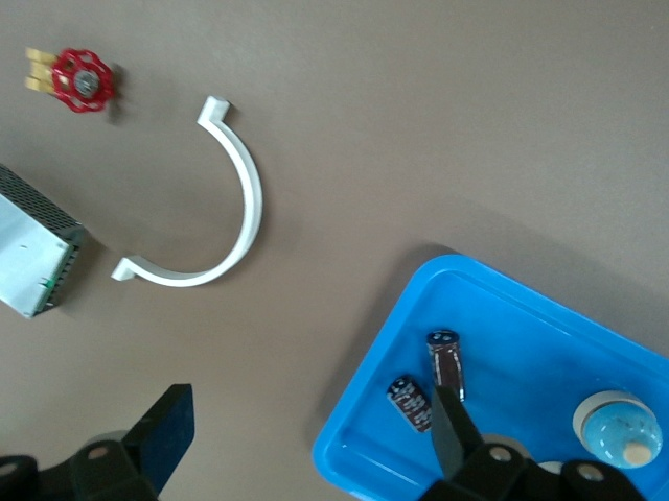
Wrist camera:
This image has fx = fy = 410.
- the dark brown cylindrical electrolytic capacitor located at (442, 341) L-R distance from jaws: Right 4 in.
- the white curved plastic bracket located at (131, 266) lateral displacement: Left 7 in.
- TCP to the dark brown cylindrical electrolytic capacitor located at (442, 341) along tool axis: 7 in.
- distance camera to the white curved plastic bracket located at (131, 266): 15 in.
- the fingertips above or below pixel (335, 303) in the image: Below.
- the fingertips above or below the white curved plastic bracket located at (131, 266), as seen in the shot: Below.
